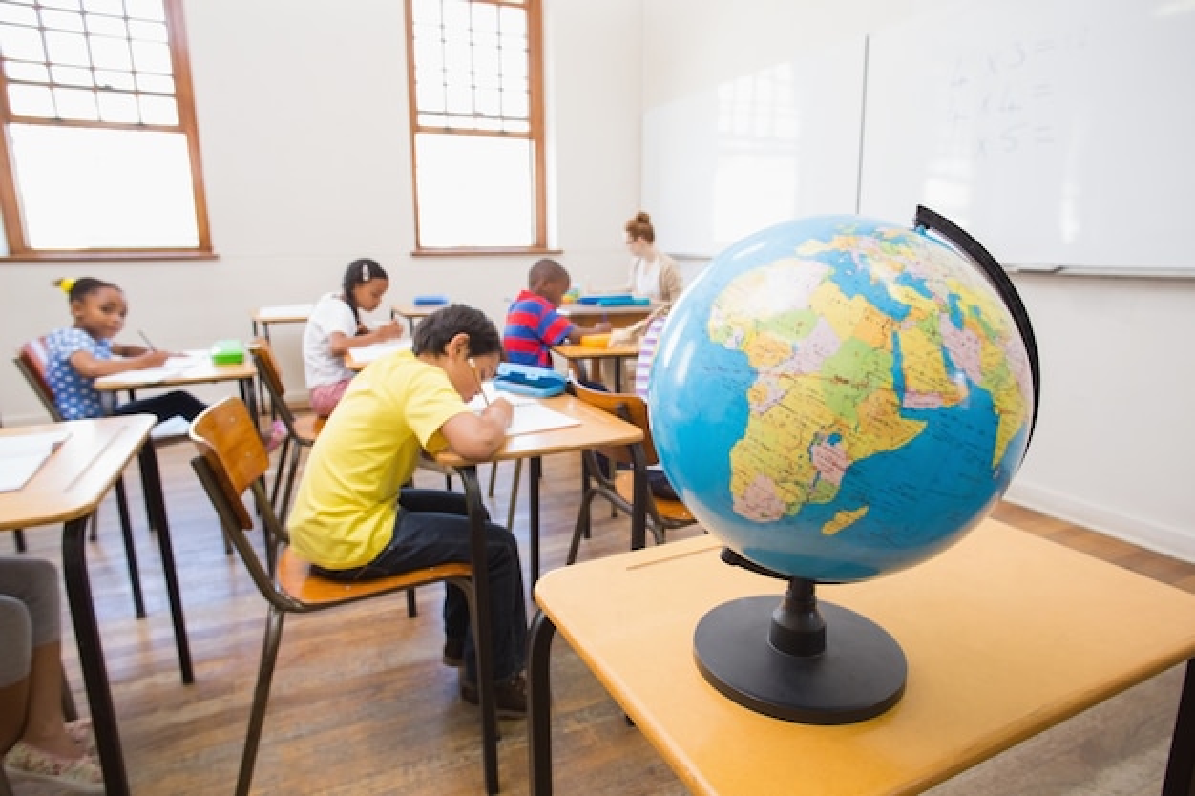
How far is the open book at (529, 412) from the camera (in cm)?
185.0
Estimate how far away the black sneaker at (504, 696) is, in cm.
172.2
